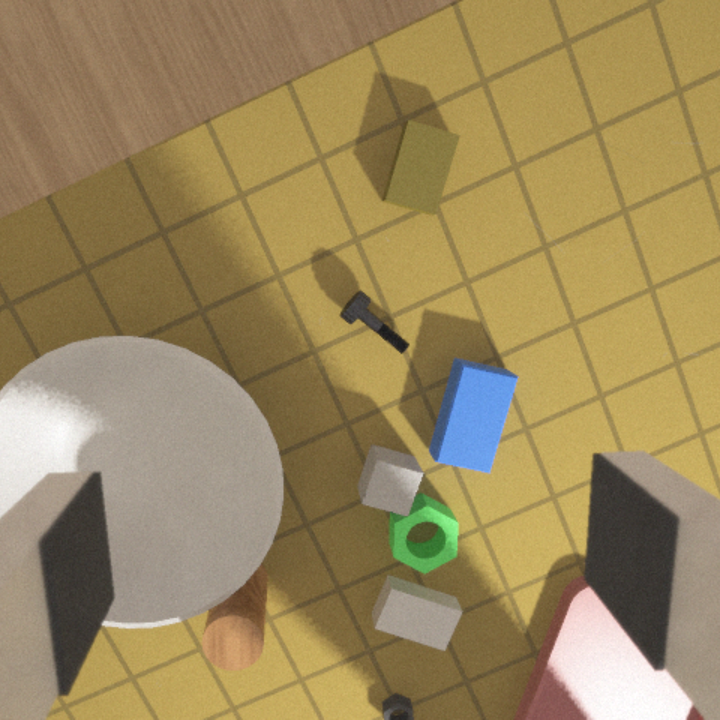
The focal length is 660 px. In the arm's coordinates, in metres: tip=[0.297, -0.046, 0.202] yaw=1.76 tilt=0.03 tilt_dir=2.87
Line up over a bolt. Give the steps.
Bolt: at (371, 320)
Spot straight below the gripper: (308, 314)
Error right in the image ~ 0.035 m
Error up in the image ~ -0.003 m
Image right, in the arm's axes = (cos(yaw), sin(yaw)) = (cos(1.76), sin(1.76)) = (-0.188, 0.982)
Image up, in the arm's axes = (-sin(yaw), cos(yaw)) = (-0.982, -0.188)
Move = error right * image right + error up * image up = 0.035 * (-0.188, 0.982) + (-0.003) * (-0.982, -0.188) = (-0.004, 0.035) m
New position = tip + move = (0.297, -0.046) + (-0.004, 0.035) = (0.293, -0.011) m
Length of the move = sqrt((-0.004)**2 + 0.035**2) = 0.035 m
Lined up before the move (within 0.02 m)? 0.035 >= 0.02, so no
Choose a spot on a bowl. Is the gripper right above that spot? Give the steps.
Bowl: at (153, 465)
Spot straight below the gripper: (308, 314)
Error right in the image ~ -0.097 m
Error up in the image ~ -0.088 m
Image right, in the arm's axes = (cos(yaw), sin(yaw)) = (cos(1.76), sin(1.76)) = (-0.188, 0.982)
Image up, in the arm's axes = (-sin(yaw), cos(yaw)) = (-0.982, -0.188)
Move = error right * image right + error up * image up = -0.097 * (-0.188, 0.982) + (-0.088) * (-0.982, -0.188) = (0.105, -0.079) m
New position = tip + move = (0.297, -0.046) + (0.105, -0.079) = (0.402, -0.125) m
Length of the move = sqrt(0.105**2 + (-0.079)**2) = 0.131 m
Lined up (within 0.02 m)? 0.131 >= 0.02, so no
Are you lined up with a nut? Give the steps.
Nut: at (431, 548)
Spot straight below the gripper: (308, 314)
Error right in the image ~ 0.071 m
Error up in the image ~ -0.147 m
Image right, in the arm's axes = (cos(yaw), sin(yaw)) = (cos(1.76), sin(1.76)) = (-0.188, 0.982)
Image up, in the arm's axes = (-sin(yaw), cos(yaw)) = (-0.982, -0.188)
Move = error right * image right + error up * image up = 0.071 * (-0.188, 0.982) + (-0.147) * (-0.982, -0.188) = (0.131, 0.097) m
New position = tip + move = (0.297, -0.046) + (0.131, 0.097) = (0.428, 0.051) m
Length of the move = sqrt(0.131**2 + 0.097**2) = 0.163 m
Lined up (within 0.02 m)? 0.163 >= 0.02, so no
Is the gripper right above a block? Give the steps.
Block: at (420, 167)
Spot straight below the gripper: (308, 314)
Error right in the image ~ 0.063 m
Error up in the image ~ 0.081 m
Image right, in the arm's axes = (cos(yaw), sin(yaw)) = (cos(1.76), sin(1.76)) = (-0.188, 0.982)
Image up, in the arm's axes = (-sin(yaw), cos(yaw)) = (-0.982, -0.188)
Move = error right * image right + error up * image up = 0.063 * (-0.188, 0.982) + 0.081 * (-0.982, -0.188) = (-0.091, 0.047) m
New position = tip + move = (0.297, -0.046) + (-0.091, 0.047) = (0.206, 0.001) m
Length of the move = sqrt((-0.091)**2 + 0.047**2) = 0.102 m
Lined up (within 0.02 m)? 0.102 >= 0.02, so no
